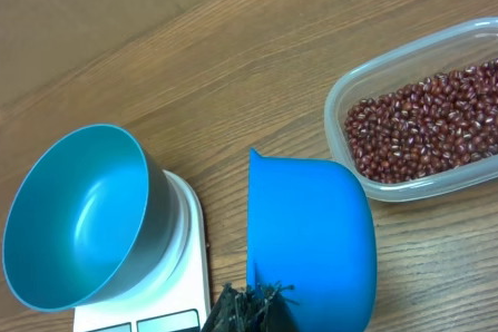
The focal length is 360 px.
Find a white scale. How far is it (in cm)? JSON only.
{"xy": [136, 329], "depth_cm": 33.8}
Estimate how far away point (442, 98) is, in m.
0.281
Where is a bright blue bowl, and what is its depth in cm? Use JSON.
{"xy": [94, 210], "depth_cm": 38.6}
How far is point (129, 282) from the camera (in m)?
0.301
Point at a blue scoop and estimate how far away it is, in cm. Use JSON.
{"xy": [306, 244], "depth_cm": 9.5}
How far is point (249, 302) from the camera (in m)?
0.083
